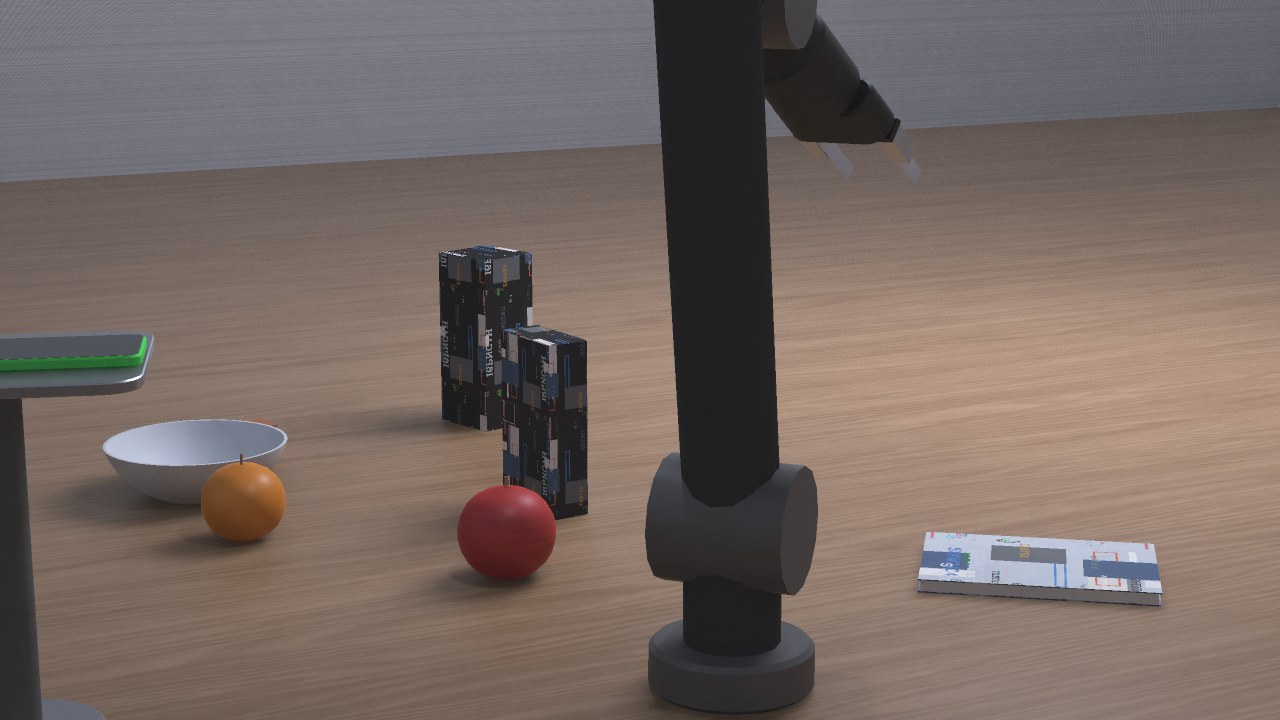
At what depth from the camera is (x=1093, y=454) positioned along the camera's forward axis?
216.1 cm

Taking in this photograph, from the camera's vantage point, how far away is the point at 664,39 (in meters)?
1.36

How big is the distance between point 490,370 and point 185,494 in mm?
400

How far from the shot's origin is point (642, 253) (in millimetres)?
3342

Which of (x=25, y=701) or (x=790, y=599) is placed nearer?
(x=25, y=701)

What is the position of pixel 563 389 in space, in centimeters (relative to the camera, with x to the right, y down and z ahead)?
(-6.9, 2.7, 191.4)

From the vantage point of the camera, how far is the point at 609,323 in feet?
9.21

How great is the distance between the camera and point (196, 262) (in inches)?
128.45

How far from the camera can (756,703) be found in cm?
147.8

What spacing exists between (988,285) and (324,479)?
51.69 inches

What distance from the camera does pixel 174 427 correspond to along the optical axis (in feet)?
6.84

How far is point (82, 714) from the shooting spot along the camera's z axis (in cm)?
146.2

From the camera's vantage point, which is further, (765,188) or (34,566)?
(34,566)

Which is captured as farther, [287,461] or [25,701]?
[287,461]

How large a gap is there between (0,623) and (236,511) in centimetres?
44.2

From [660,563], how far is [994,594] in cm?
36.6

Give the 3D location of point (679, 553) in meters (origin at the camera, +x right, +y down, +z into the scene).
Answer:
(0.028, 0.135, 1.482)
